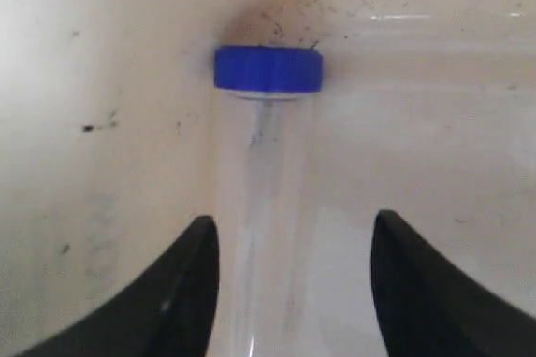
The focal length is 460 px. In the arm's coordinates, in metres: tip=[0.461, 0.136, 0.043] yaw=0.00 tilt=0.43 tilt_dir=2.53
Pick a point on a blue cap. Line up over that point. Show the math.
Blue cap: at (268, 68)
Going straight down, the gripper lands at: (334, 202)
Offset right in the image ≈ -0.012 m
Offset up in the image ≈ 0.046 m
Image right, in the arm's axes = (cos(yaw), sin(yaw)) = (cos(0.00), sin(0.00)) = (1.000, 0.000)
Image up, in the arm's axes = (-sin(yaw), cos(yaw)) = (0.000, 1.000)
Move = offset right × image right + offset up × image up = -0.012 × (1.000, 0.000) + 0.046 × (0.000, 1.000) = (-0.012, 0.046) m
Target = tip + move = (0.461, 0.136) + (-0.012, 0.046) = (0.449, 0.182) m
Distance to move = √((-0.012)² + 0.046²) = 0.048 m
Lined up to begin with (within 0.02 m)? 0.048 ≥ 0.02, so no
